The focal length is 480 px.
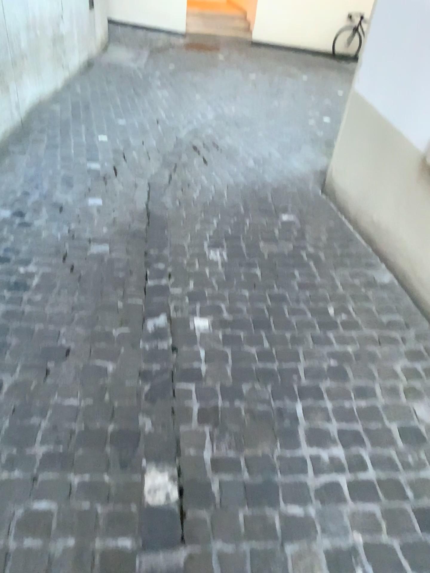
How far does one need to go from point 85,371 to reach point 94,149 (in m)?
2.85

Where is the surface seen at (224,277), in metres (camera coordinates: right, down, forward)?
(0.05, -0.01, 2.54)

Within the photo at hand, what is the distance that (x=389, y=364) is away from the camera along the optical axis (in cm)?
201

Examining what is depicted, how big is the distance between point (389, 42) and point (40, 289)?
2.26 metres

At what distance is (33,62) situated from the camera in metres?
4.28

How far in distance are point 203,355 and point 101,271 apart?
2.73ft

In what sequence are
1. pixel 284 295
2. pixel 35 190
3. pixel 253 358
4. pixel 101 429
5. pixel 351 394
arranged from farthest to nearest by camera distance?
pixel 35 190 > pixel 284 295 > pixel 253 358 > pixel 351 394 > pixel 101 429

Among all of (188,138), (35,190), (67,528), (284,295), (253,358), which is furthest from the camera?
(188,138)

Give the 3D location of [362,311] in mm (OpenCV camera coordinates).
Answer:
(731, 151, 2348)

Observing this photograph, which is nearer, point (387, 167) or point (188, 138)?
point (387, 167)

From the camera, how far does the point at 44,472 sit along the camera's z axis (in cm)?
145

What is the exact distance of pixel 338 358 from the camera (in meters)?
2.03

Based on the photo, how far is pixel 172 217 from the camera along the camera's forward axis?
3176 millimetres

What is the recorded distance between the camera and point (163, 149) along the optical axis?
14.7 ft

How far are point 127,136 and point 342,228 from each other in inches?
99.0

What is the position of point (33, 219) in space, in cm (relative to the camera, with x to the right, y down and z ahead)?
(-110, -37, 292)

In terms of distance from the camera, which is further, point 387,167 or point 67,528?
point 387,167

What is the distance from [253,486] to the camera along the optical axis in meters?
1.48

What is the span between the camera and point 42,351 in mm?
1918

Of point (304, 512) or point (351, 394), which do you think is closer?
point (304, 512)

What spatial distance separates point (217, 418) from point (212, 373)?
24 cm

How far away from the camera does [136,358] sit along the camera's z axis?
76.9 inches

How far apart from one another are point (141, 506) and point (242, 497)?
30 cm
